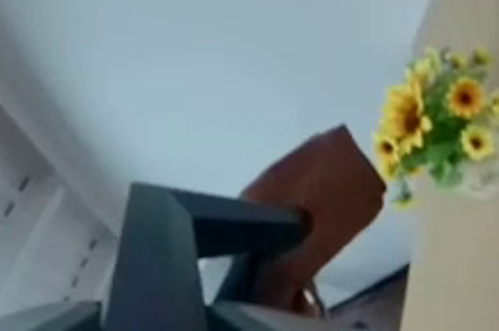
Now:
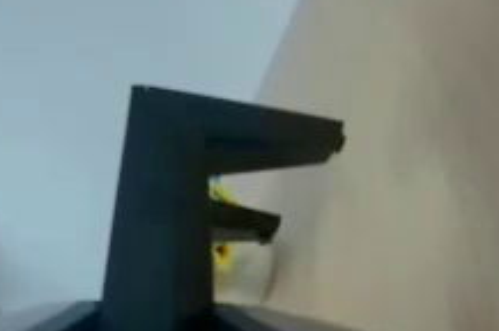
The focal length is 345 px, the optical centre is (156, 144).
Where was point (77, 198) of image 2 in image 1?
[245, 125]
